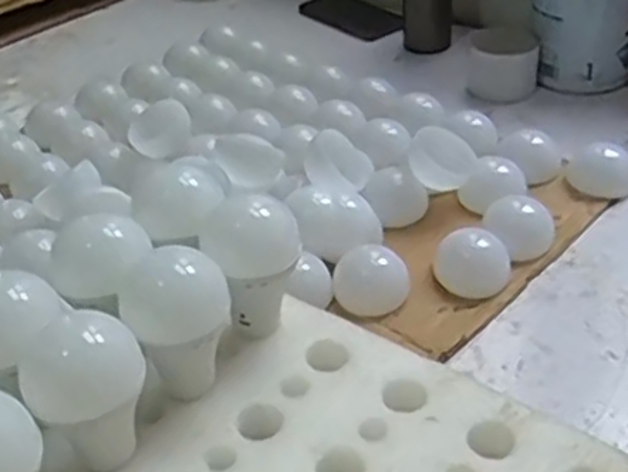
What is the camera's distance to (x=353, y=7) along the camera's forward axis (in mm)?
1206

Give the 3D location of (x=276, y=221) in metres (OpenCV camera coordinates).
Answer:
(-0.025, -0.010, 0.553)

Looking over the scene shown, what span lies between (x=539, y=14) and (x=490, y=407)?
590mm

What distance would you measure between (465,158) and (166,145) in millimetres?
308

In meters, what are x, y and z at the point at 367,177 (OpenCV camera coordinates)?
(0.051, -0.056, 0.805)

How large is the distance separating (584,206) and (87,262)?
1.575 feet

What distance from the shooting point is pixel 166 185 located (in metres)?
0.597

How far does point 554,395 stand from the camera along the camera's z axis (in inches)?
24.77

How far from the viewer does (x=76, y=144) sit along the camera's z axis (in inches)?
36.88

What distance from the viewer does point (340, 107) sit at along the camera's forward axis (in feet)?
3.093

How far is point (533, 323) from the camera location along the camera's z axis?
0.695 metres

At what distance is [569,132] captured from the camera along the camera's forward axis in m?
0.896

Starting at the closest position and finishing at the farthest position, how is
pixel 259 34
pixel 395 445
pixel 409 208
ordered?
pixel 395 445
pixel 409 208
pixel 259 34

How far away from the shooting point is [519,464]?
0.490m

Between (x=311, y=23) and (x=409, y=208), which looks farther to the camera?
(x=311, y=23)

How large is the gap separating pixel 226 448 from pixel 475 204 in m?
0.399

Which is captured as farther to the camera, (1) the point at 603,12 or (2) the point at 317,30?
(2) the point at 317,30

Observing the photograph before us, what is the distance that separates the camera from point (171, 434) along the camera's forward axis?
1.716 feet

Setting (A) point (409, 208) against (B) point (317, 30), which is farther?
(B) point (317, 30)

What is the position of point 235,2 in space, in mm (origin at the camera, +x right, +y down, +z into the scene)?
(-117, -348, 1253)

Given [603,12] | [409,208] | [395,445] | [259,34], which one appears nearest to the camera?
[395,445]

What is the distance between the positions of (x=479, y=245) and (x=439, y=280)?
0.150 ft

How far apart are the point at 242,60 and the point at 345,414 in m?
0.639
